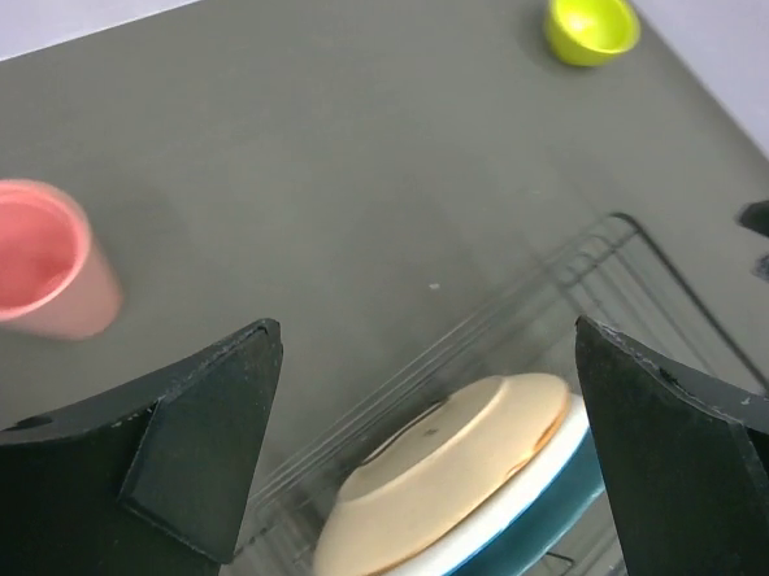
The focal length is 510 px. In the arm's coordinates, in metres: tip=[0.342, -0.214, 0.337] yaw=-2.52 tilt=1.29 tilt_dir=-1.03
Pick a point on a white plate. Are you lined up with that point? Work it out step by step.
White plate: pixel (515, 497)
Where the gripper would land if it went straight down: (339, 433)
Offset right in the image ≈ 0.072 m
Offset up in the image ≈ -0.048 m
Image right, in the arm's axes = (cos(yaw), sin(yaw)) = (cos(-2.52), sin(-2.52)) = (-0.813, -0.582)
Image up, in the arm's axes = (-sin(yaw), cos(yaw)) = (0.582, -0.813)
Move = offset right * image right + offset up * image up = 0.072 * (-0.813, -0.582) + (-0.048) * (0.582, -0.813) = (-0.086, -0.003) m
New position = tip + move = (0.342, -0.214) + (-0.086, -0.003) = (0.256, -0.217) m
Length of the move = sqrt((-0.086)^2 + (-0.003)^2) = 0.086 m
Lined up (within 0.02 m)? 0.086 >= 0.02, so no
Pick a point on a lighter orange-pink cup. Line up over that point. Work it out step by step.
Lighter orange-pink cup: pixel (50, 309)
Where the gripper would land if it went straight down: (339, 433)
Offset right in the image ≈ -0.188 m
Offset up in the image ≈ 0.056 m
Image right, in the arm's axes = (cos(yaw), sin(yaw)) = (cos(-2.52), sin(-2.52)) = (-0.813, -0.582)
Image up, in the arm's axes = (-sin(yaw), cos(yaw)) = (0.582, -0.813)
Move = offset right * image right + offset up * image up = -0.188 * (-0.813, -0.582) + 0.056 * (0.582, -0.813) = (0.185, 0.064) m
New position = tip + move = (0.342, -0.214) + (0.185, 0.064) = (0.527, -0.150) m
Length of the move = sqrt(0.185^2 + 0.064^2) = 0.196 m
Lined up before moving (within 0.02 m)? 0.196 >= 0.02, so no
